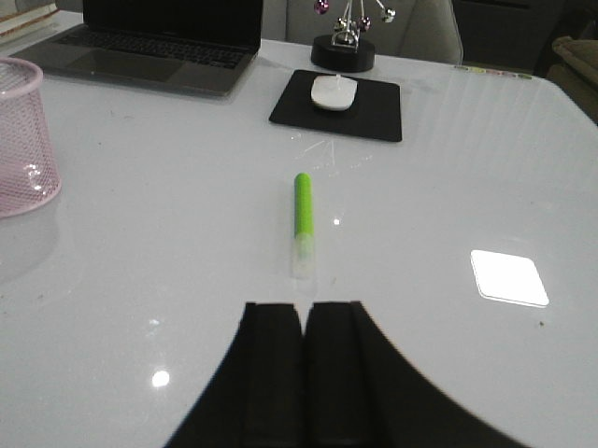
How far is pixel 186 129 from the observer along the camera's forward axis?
0.528 m

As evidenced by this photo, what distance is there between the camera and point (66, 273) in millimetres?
328

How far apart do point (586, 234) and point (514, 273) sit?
114mm

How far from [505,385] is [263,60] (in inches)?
24.39

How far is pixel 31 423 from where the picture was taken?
9.43 inches

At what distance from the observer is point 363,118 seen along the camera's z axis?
60.4cm

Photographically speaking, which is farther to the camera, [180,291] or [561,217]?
[561,217]

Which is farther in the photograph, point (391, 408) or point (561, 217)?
point (561, 217)

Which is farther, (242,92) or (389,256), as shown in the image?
(242,92)

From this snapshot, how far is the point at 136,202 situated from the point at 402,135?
13.07 inches

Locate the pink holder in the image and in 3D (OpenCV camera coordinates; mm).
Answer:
(23,135), at (-206, -59, 351)

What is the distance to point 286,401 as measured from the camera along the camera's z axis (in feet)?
0.261

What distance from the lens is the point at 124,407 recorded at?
0.825 feet

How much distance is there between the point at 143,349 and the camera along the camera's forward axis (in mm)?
282

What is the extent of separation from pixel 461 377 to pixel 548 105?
589 mm

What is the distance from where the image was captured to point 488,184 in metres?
0.494

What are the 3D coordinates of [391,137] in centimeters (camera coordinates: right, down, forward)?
(11.7, -9.2, 56.2)

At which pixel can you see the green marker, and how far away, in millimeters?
(304, 223), 382 millimeters

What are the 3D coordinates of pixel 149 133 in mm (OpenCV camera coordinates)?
(-162, -88, 510)
